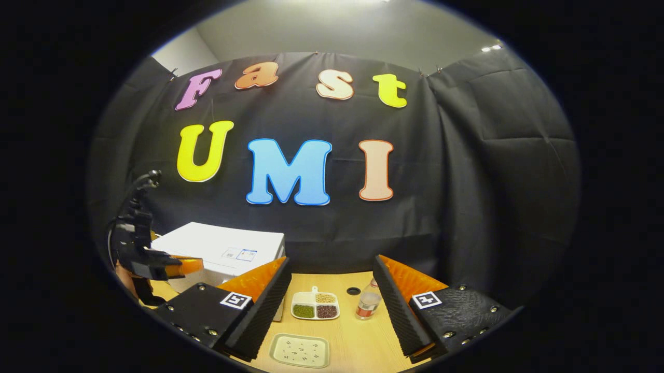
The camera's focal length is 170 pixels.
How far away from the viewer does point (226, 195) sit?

Point (226, 195) sits about 0.597 m away.

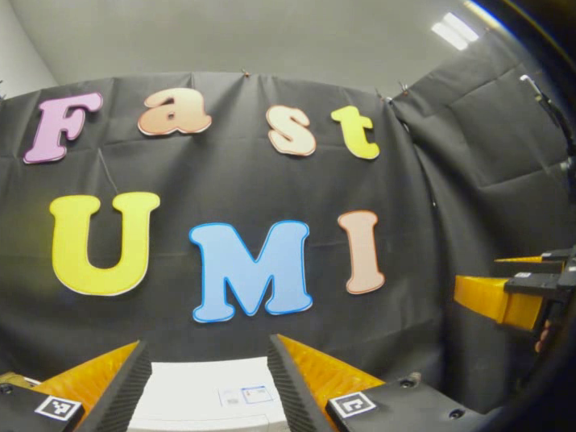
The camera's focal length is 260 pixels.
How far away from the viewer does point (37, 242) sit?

Point (37, 242) sits about 0.452 m away.

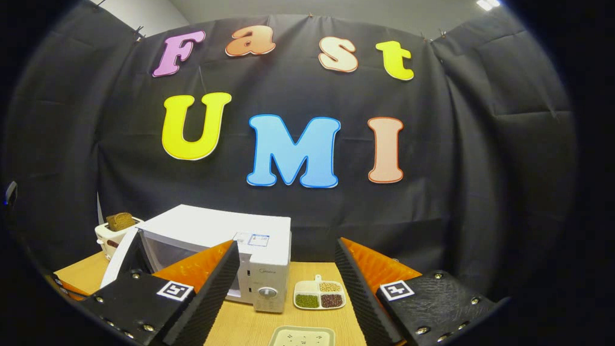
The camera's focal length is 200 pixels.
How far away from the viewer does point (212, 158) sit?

Point (212, 158) sits about 0.675 m away.

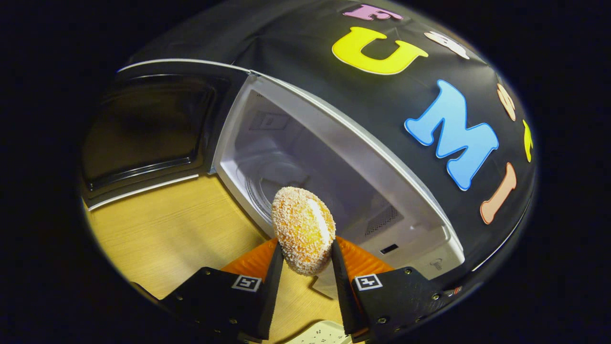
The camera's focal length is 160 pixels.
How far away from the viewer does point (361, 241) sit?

Point (361, 241) sits about 0.165 m away.

